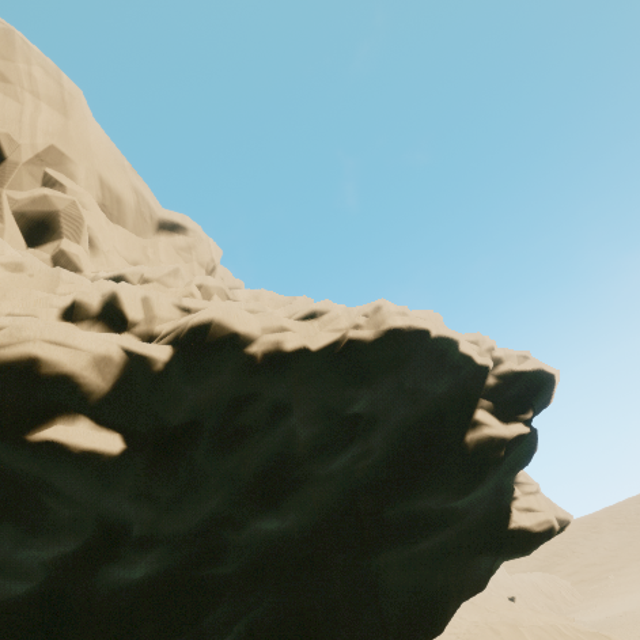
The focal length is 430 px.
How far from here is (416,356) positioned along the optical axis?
32.8 feet

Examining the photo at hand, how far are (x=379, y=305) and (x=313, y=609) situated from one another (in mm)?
7875

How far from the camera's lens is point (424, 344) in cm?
998

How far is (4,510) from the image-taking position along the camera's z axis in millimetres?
6086

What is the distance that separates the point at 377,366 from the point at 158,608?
6462mm

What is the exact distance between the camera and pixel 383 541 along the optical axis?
10.8 meters

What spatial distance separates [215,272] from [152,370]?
2897cm

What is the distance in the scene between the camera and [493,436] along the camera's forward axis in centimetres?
1146

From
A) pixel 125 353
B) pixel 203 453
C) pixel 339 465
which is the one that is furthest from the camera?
pixel 339 465

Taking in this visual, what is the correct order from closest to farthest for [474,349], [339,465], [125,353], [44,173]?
[125,353], [339,465], [474,349], [44,173]

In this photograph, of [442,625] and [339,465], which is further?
[442,625]

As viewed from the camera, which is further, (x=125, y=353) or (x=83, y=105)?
(x=83, y=105)

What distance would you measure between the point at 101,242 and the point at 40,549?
60.0 ft

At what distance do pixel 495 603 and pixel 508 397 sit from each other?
26071 millimetres

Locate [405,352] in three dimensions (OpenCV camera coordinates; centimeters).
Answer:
(193, 78, 974)

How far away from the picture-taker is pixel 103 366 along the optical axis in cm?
657

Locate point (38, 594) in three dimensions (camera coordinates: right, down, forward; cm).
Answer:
(-482, 474, 710)

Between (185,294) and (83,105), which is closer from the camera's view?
(185,294)

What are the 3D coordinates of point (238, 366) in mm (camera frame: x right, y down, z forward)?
(-1509, 900, 8054)

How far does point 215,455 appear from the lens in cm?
842

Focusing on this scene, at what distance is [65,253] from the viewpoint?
19794 millimetres

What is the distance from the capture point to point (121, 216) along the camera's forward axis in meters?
26.0

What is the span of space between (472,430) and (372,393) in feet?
11.2
